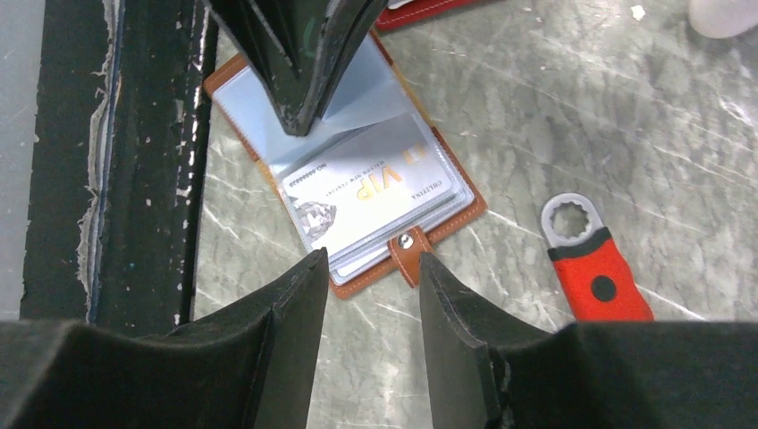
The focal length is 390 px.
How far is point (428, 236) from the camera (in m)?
0.226
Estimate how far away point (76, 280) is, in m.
0.254
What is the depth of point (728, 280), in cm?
21.0
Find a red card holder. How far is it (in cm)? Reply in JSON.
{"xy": [393, 18], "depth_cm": 22.8}
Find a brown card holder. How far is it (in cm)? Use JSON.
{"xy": [403, 259], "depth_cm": 22.2}
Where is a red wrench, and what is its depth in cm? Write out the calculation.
Location: (593, 270)
Endpoints: (559, 280), (618, 250)
Apparent span = √((618 - 559)² + (280 - 250)²) = 66 px
Actual span ≈ 3.4 cm
Distance = focal length × actual span / apparent span = 390 × 3.4 / 66 = 20.1 cm
